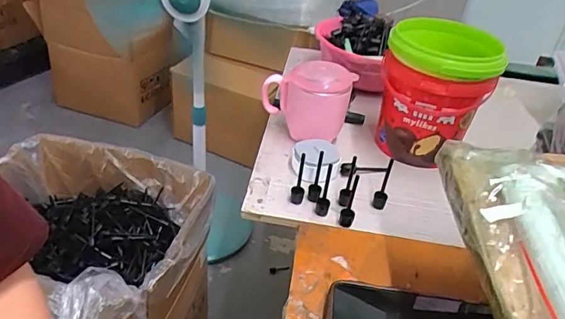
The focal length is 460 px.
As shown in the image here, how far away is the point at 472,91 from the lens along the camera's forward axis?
501 millimetres

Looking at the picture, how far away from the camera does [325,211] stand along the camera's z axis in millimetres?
491

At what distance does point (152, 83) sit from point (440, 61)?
1.559 m

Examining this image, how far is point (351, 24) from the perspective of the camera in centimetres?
77.6

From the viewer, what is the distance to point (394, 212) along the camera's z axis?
0.509 meters

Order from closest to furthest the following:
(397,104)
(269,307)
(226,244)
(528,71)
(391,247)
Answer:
(391,247), (397,104), (528,71), (269,307), (226,244)

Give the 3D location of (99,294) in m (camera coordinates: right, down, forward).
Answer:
(-0.271, 0.198, 0.672)

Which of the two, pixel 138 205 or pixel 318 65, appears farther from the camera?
pixel 138 205

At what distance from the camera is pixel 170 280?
0.731 meters

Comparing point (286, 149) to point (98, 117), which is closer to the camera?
point (286, 149)

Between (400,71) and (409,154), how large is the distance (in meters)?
0.110

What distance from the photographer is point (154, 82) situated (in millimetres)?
1868

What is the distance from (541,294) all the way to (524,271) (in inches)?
0.67

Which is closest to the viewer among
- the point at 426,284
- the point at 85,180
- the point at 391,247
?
the point at 426,284

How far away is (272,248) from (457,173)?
3.707 ft

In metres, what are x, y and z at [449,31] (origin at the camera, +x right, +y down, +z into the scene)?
(0.210, -0.161, 0.573)

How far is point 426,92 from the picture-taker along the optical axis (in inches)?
20.23

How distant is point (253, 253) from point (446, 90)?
3.351 feet

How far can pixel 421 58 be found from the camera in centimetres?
50.3

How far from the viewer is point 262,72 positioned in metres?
1.562

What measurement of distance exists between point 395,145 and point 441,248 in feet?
0.536

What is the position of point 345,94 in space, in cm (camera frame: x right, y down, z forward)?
(7.6, -7.9, 55.1)

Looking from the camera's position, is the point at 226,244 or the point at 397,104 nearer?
the point at 397,104
